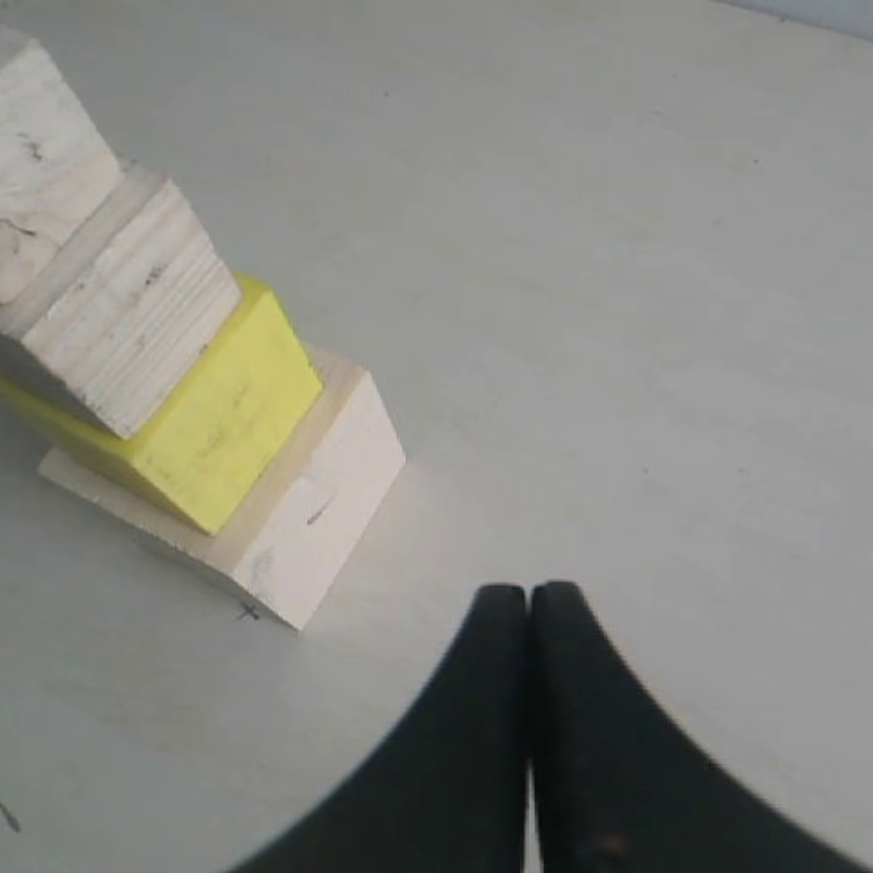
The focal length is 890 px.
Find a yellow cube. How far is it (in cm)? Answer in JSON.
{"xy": [199, 455], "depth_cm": 25.2}
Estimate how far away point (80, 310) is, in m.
0.196
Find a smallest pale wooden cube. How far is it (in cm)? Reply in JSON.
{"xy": [288, 541], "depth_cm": 30.1}
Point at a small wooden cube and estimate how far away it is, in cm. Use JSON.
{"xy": [30, 168], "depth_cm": 17.9}
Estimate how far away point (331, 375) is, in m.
0.302
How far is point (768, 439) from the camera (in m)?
0.364
